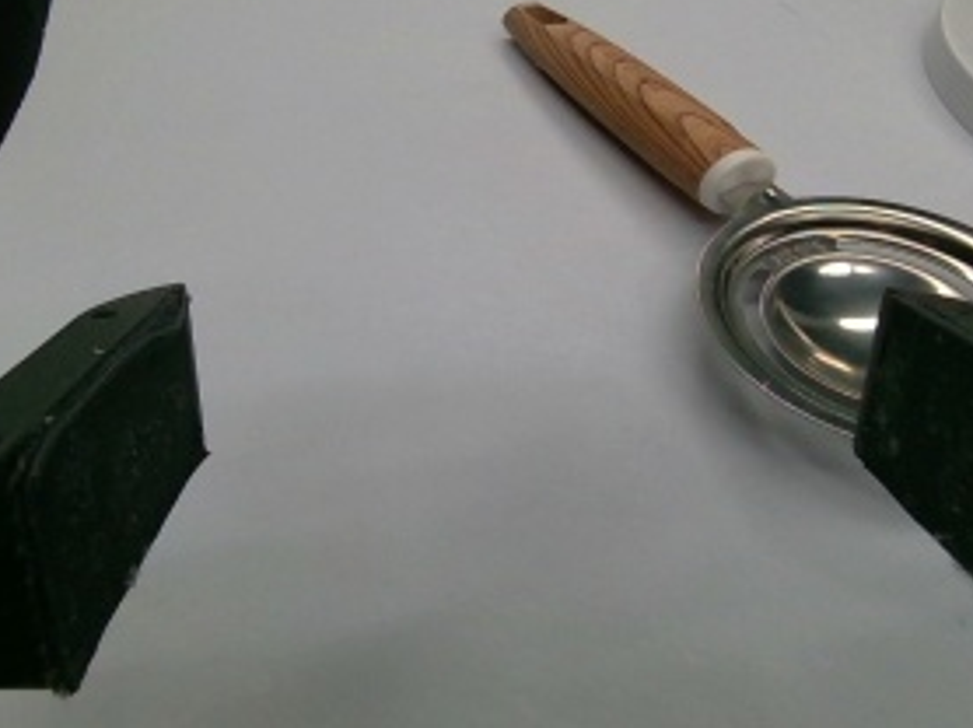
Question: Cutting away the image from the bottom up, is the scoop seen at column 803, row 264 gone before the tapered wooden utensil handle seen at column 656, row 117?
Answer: Yes.

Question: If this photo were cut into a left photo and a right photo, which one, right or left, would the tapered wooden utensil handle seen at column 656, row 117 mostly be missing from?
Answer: Left.

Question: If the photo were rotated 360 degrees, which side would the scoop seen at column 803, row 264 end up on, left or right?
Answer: Right.

